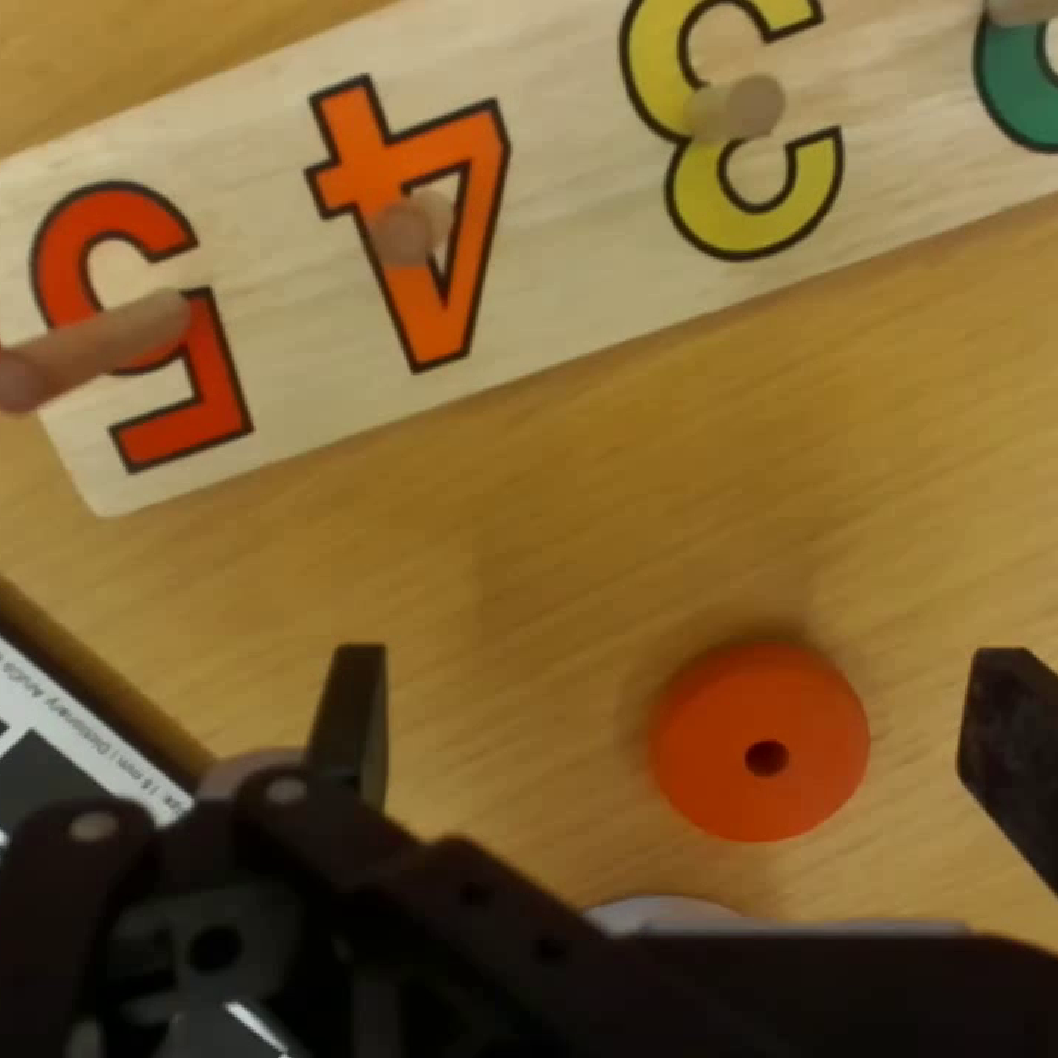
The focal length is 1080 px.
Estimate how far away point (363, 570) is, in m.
0.18
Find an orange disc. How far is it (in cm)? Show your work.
Pixel: (760, 723)
Endpoints: (659, 789), (856, 690)
Span in pixels = √((856 - 659)² + (789 - 690)²) = 220 px
Actual span ≈ 3.8 cm
Distance = focal length × actual span / span in pixels = 1080 × 3.8 / 220 = 18.7 cm
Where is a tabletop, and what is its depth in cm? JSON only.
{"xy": [1001, 440], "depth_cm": 17.6}
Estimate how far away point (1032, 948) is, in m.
0.10
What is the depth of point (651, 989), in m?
0.08
